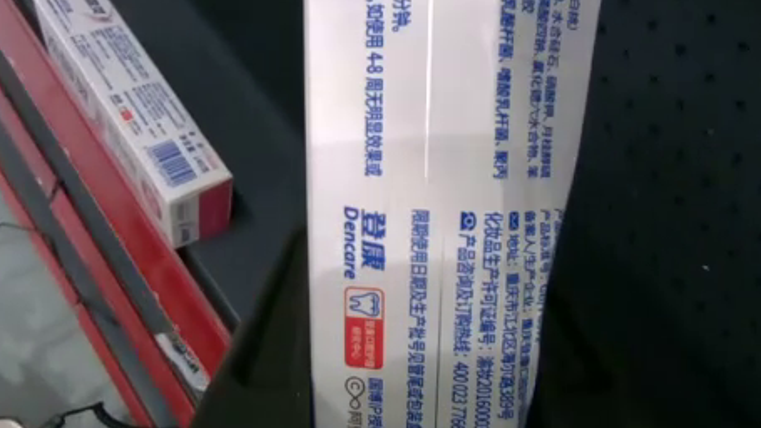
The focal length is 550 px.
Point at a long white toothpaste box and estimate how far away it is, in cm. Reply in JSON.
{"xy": [171, 166], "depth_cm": 33.8}
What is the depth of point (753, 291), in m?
0.385
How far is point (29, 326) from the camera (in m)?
1.138
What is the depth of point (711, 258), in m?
0.398
